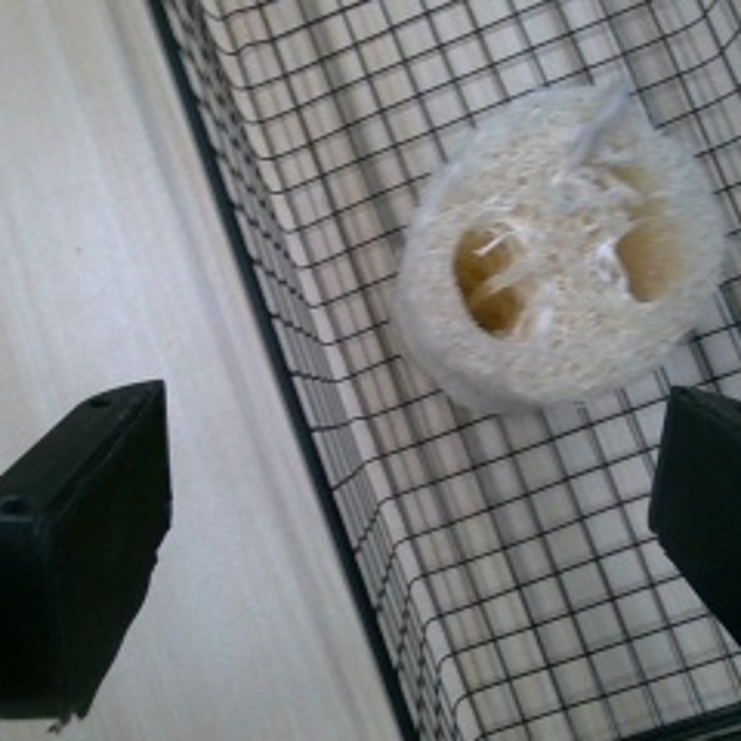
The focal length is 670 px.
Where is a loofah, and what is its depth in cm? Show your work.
Position in the image: (566, 245)
Edge pixels: (451, 155), (658, 362)
Size in the image = √((658 − 451)² + (362 − 155)²) = 293 px
Real size ≈ 5.9 cm
Depth = focal length × real size ÷ size in the image = 670 × 5.9 ÷ 293 = 13.5 cm
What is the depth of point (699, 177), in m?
0.13
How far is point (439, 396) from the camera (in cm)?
21.4
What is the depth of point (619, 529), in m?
0.20
